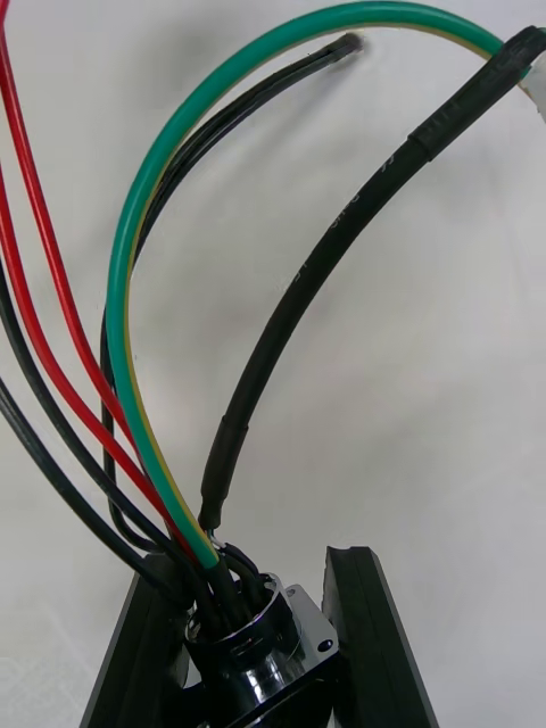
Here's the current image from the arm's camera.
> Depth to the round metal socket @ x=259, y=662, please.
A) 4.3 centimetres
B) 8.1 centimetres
B
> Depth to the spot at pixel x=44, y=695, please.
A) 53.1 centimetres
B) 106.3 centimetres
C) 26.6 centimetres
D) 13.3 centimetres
D
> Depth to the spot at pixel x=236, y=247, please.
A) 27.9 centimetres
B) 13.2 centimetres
B
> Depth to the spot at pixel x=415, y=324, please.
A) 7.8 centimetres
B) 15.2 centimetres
B
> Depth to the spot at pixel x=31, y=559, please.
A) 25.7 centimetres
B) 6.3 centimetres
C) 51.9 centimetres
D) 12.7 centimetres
D
